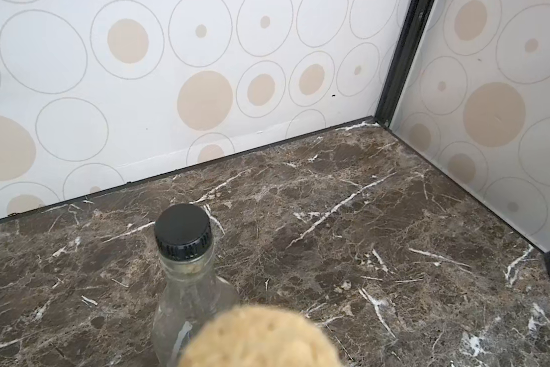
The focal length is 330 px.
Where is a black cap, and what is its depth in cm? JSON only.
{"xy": [184, 230], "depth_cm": 16.6}
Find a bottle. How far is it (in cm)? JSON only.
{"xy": [200, 295], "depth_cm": 19.3}
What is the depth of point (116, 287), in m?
0.453
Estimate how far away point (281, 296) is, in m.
0.449
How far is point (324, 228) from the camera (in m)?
0.529
